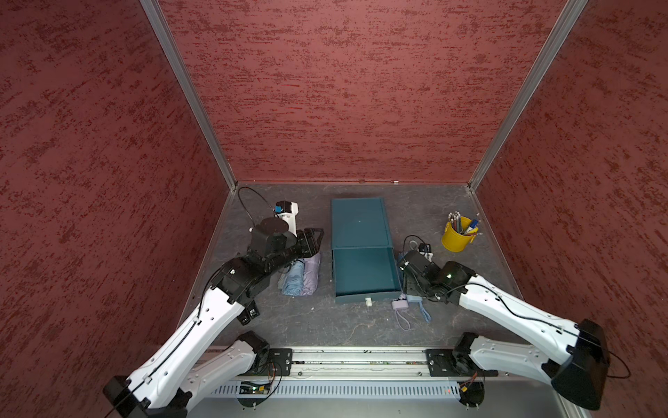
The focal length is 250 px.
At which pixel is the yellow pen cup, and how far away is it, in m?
(455, 241), 0.951 m
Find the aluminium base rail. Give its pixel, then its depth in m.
(277, 365), 0.742 m
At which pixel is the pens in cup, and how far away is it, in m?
(455, 217), 0.894 m
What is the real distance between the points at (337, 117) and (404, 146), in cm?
32.3
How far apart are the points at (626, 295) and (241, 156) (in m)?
1.336
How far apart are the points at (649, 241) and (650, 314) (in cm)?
16.0
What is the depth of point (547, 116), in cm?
83.1
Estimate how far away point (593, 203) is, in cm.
68.0
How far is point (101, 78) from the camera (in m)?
0.587
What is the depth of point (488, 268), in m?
0.964
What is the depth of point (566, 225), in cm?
75.8
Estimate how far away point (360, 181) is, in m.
1.265
